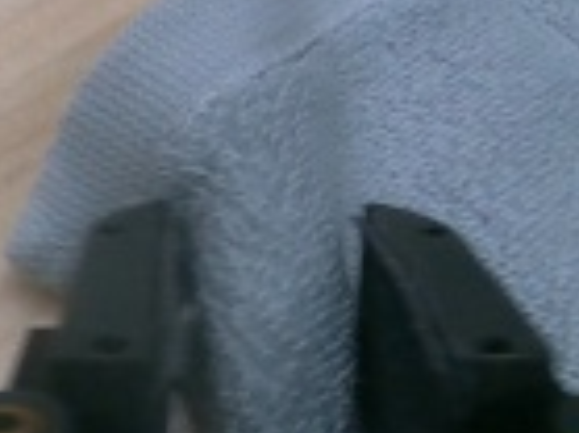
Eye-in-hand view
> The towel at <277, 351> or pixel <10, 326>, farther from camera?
pixel <10, 326>
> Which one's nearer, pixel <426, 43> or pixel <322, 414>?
pixel <322, 414>
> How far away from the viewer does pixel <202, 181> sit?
9.8 centimetres
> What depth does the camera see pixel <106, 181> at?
10.2 centimetres
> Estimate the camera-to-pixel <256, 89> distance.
10.6 centimetres
